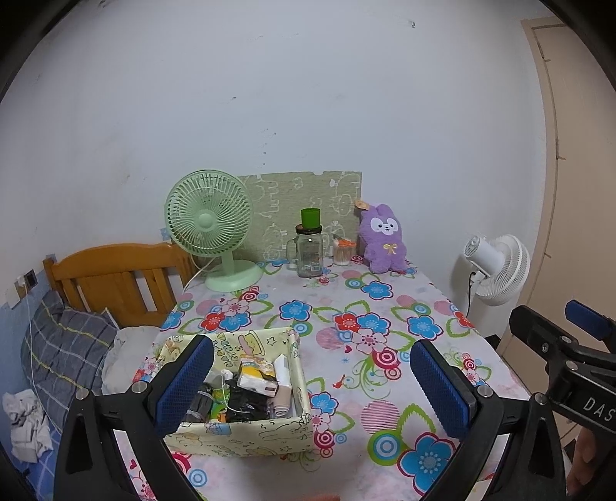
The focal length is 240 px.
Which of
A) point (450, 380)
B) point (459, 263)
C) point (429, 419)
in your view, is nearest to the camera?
point (450, 380)

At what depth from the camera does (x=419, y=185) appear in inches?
28.40

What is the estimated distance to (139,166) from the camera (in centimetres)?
58.1

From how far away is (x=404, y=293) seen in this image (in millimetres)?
571

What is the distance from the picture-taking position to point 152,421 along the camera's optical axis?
51 millimetres

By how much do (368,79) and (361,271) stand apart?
24.38 inches

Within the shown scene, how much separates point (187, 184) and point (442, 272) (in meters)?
0.95

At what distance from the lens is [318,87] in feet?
1.83

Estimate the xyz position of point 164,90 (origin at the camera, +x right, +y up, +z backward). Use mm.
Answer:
(-463, 569, -483)

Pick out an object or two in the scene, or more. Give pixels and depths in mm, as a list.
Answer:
- flower-patterned tablecloth table (370,308): 522 mm

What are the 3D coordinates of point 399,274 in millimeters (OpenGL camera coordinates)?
(262, -16, -664)

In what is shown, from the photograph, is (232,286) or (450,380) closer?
(450,380)

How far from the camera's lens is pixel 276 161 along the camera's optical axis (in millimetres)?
653

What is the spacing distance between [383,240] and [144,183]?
793 mm

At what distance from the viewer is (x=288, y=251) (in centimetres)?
78.1

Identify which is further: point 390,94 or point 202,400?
point 390,94

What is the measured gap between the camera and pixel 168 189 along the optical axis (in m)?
0.64

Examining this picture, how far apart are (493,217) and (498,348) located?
2.979 ft
